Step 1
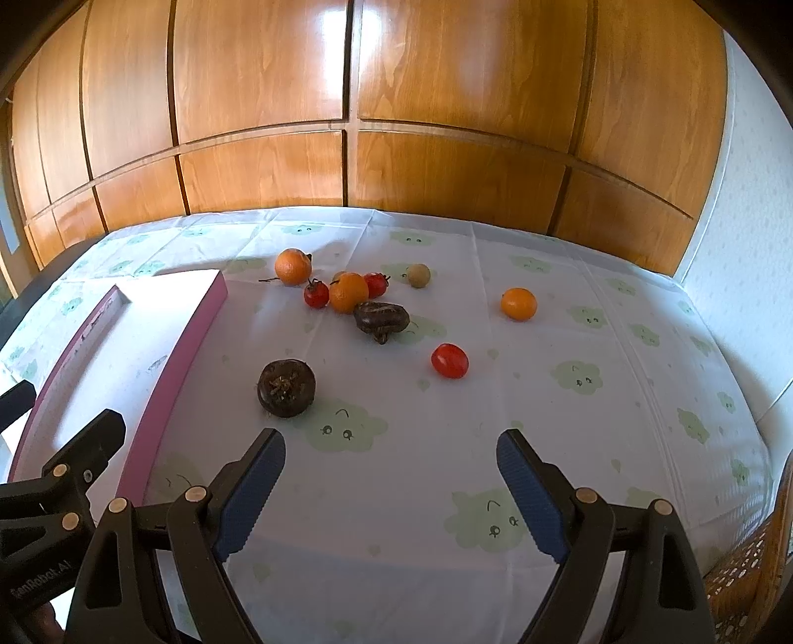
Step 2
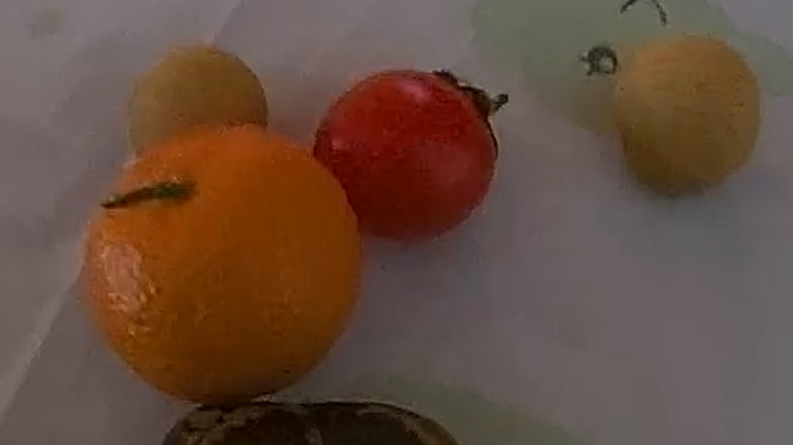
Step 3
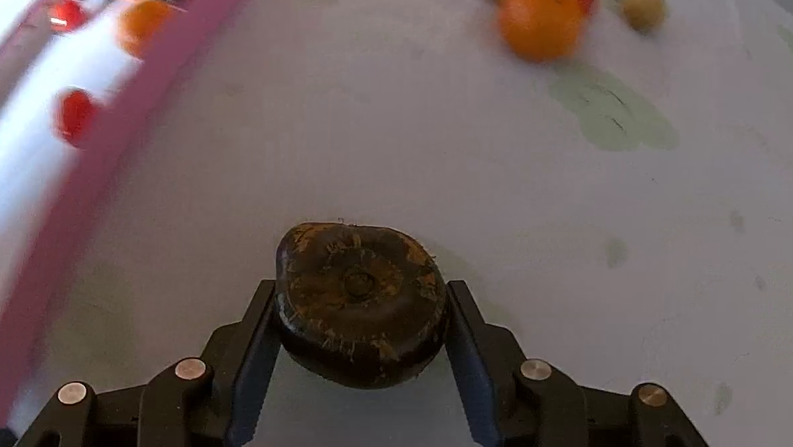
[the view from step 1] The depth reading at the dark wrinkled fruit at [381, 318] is 25.4 cm.
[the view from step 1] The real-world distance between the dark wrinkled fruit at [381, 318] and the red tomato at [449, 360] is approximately 6.6 cm.
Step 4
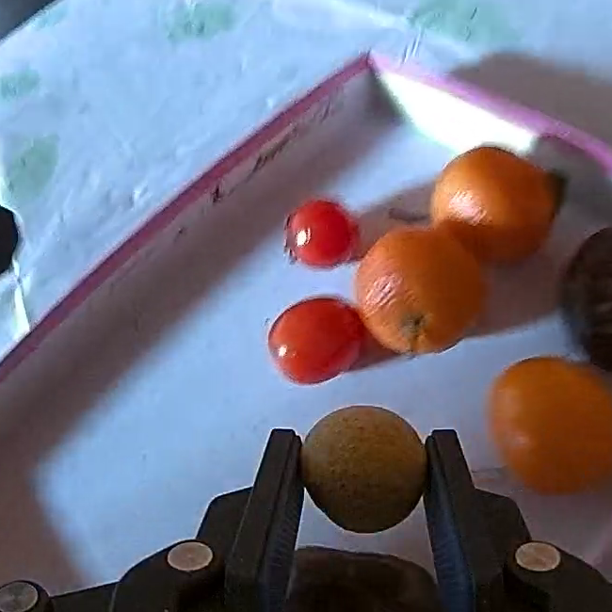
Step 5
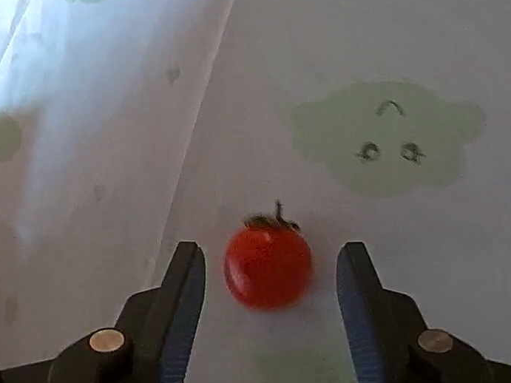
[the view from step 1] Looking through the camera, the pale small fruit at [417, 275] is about 33.0 cm away.
